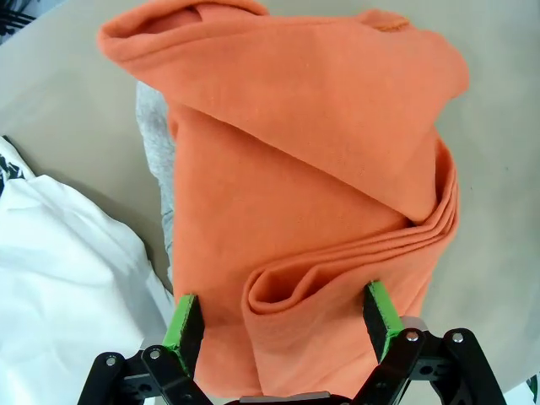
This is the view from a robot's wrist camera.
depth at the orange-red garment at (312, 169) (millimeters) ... 120
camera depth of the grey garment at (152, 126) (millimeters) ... 147
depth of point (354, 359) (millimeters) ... 159
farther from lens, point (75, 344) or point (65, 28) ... point (65, 28)
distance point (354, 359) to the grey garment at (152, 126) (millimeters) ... 173
